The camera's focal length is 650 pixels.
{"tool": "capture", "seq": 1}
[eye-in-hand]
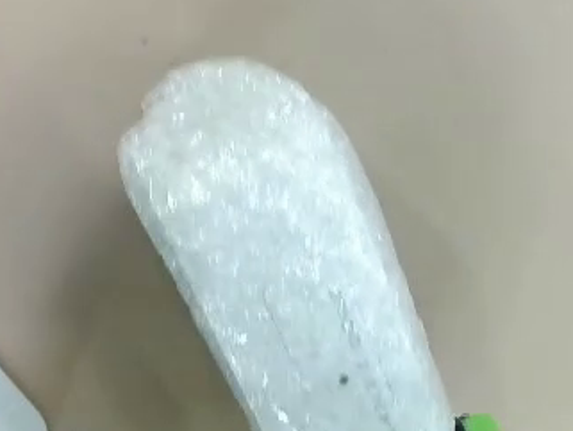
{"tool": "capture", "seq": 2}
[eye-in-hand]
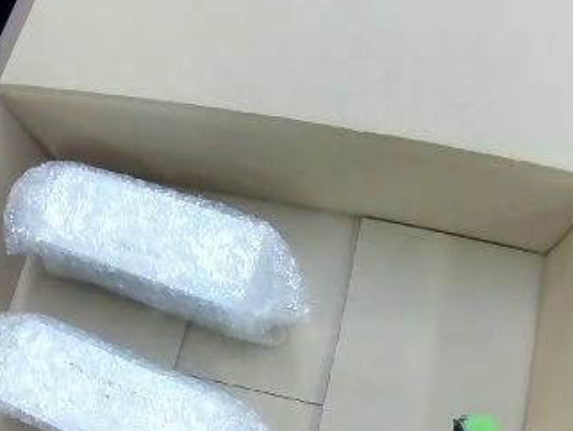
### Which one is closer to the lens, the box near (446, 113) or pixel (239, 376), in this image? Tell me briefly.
The box near (446, 113) is nearer.

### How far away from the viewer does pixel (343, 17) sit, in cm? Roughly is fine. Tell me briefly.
I'd estimate 35 centimetres.

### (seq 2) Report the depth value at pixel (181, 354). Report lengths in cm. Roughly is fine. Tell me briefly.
Approximately 39 centimetres.

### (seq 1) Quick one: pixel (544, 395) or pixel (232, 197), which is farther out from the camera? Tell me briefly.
I'd go with pixel (544, 395).

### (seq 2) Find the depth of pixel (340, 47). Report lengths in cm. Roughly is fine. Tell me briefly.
It's about 34 centimetres away.

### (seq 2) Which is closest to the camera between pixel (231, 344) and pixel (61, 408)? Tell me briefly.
That's pixel (61, 408).

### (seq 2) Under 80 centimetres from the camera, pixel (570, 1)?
Yes.

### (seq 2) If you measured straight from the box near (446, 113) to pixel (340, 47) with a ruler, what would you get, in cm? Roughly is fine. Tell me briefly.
~7 centimetres

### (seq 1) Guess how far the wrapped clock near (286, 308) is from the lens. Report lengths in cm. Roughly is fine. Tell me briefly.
Approximately 16 centimetres.

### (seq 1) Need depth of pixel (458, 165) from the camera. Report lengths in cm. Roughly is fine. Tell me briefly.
About 24 centimetres from the camera.

